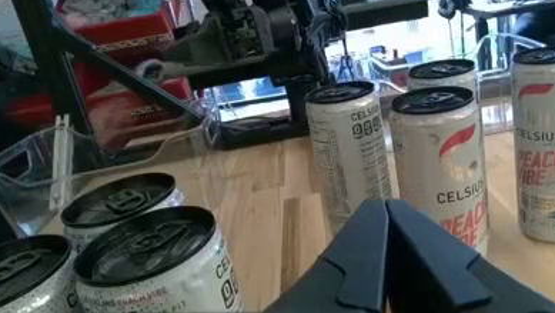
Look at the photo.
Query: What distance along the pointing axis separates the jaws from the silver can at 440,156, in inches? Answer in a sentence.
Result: In the pointing direction, the distance still to close between the jaws and the silver can at 440,156 is 6.6 inches.
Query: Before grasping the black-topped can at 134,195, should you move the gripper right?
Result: no
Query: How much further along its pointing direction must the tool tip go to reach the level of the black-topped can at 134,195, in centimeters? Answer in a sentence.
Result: Counting only the direction the gripper points, the black-topped can at 134,195 is ahead of the jaw tips by 11.2 centimeters.
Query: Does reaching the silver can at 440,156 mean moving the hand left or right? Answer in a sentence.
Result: To bring the tool in line with the silver can at 440,156, nudge it right.
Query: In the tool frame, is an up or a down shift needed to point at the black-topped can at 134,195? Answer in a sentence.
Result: In the tool frame, pointing straight at the black-topped can at 134,195 requires the gripper to move down.
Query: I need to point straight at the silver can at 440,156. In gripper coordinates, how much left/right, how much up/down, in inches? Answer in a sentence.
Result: The sideways and vertical offset from the gripper's axis to the silver can at 440,156 is 1.9 inches right and 2.2 inches down.
